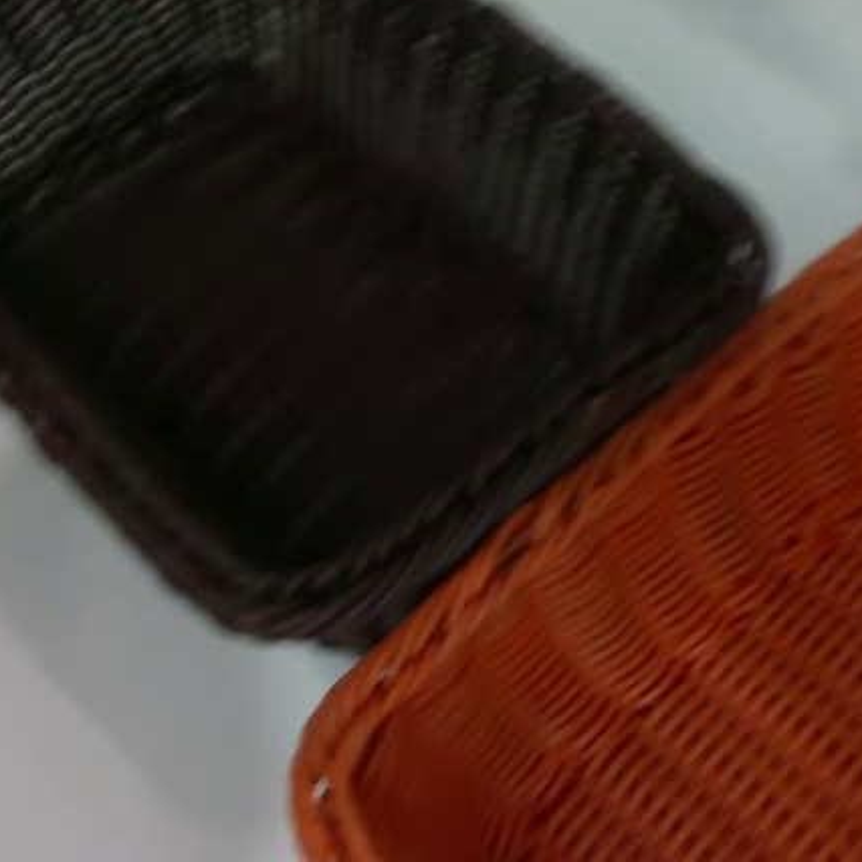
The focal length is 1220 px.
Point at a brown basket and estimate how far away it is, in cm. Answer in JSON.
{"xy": [293, 317], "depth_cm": 46.0}
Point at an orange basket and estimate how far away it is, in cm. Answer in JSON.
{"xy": [856, 600], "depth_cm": 38.6}
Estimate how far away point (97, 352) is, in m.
0.450
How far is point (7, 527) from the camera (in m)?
0.426
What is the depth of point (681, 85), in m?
0.512
